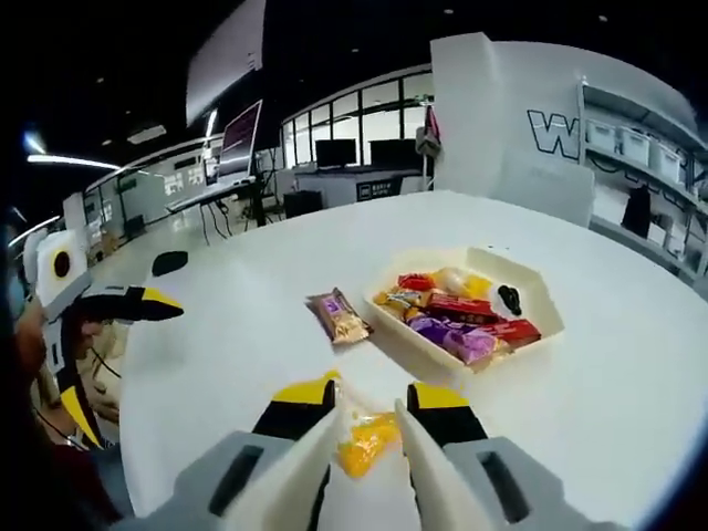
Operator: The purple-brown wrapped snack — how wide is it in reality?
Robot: 3 centimetres
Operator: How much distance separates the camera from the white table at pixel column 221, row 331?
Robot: 22 centimetres
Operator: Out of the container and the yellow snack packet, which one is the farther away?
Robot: the container
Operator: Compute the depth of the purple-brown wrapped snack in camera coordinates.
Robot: 22 centimetres
